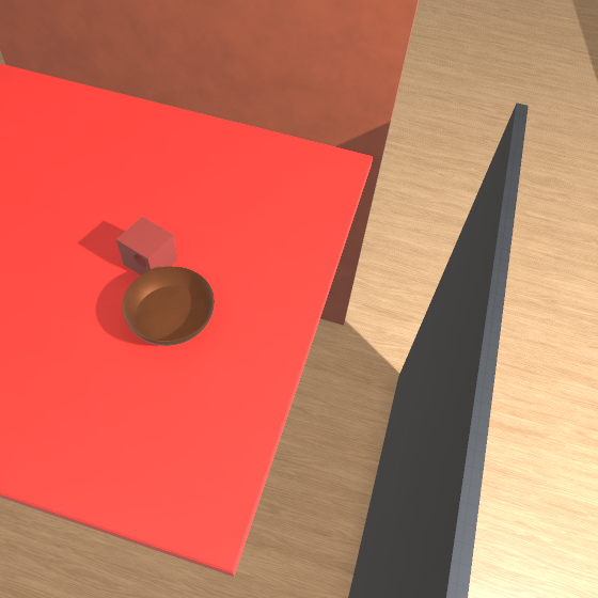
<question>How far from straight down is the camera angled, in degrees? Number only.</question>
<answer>34</answer>
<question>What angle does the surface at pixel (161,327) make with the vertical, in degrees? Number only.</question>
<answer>90</answer>
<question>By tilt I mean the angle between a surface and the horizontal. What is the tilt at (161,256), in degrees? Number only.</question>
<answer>90</answer>
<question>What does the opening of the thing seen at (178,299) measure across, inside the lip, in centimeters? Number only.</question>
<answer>13.5</answer>
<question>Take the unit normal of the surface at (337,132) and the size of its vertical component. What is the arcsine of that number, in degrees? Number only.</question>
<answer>0</answer>
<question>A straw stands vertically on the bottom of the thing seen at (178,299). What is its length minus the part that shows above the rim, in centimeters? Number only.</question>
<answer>3.4</answer>
